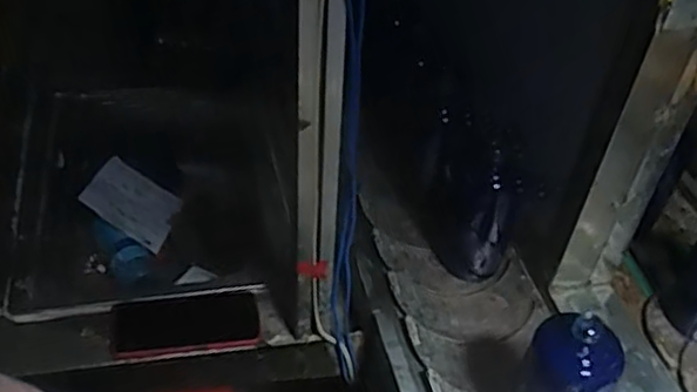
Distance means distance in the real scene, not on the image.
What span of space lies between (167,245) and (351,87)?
599mm

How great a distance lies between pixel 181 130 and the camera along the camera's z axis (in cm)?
124.6

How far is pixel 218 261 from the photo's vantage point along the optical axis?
117.6 cm

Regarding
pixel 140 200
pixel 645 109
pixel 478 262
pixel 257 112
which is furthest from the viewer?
pixel 257 112

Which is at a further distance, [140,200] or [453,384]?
[140,200]

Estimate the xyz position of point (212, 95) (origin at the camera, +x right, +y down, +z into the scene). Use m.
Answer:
(-0.228, -0.169, 1.237)

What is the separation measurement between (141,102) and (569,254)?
2.333 feet

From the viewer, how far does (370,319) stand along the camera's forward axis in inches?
34.39

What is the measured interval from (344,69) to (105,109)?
647 millimetres

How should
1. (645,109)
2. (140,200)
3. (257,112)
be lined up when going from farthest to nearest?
(257,112) > (140,200) > (645,109)

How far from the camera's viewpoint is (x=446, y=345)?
845 mm

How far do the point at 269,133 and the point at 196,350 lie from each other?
1.782 ft

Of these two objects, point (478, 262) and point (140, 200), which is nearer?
point (478, 262)

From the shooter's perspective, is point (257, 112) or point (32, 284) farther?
point (257, 112)

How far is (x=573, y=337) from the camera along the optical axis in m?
0.66

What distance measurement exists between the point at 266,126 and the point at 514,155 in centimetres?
55.7

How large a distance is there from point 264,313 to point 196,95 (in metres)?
0.48

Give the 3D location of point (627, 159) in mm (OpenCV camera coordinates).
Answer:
(295, -39, 778)

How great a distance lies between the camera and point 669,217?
3.365ft

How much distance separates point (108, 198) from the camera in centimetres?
109.5

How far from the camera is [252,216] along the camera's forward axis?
3.915 ft

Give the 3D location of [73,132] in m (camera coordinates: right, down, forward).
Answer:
(-0.443, -0.103, 1.184)

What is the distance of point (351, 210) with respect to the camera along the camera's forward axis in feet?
2.47
